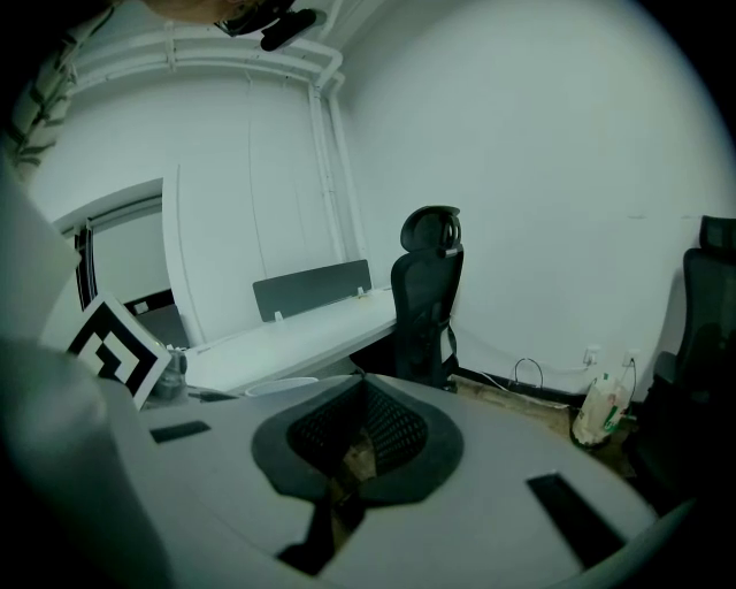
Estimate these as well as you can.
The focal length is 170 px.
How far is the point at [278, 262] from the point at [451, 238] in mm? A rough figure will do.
Estimated: 988 mm.
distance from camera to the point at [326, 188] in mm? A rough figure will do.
Its depth is about 1159 mm.
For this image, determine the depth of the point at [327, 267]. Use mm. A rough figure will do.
Somewhere near 1116 mm.
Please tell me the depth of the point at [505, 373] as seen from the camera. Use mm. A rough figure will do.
907 mm from the camera.
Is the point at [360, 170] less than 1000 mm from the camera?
no
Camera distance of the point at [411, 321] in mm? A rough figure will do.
Around 660 mm.
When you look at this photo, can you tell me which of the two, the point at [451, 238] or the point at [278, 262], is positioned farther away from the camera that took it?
I'd go with the point at [278, 262].
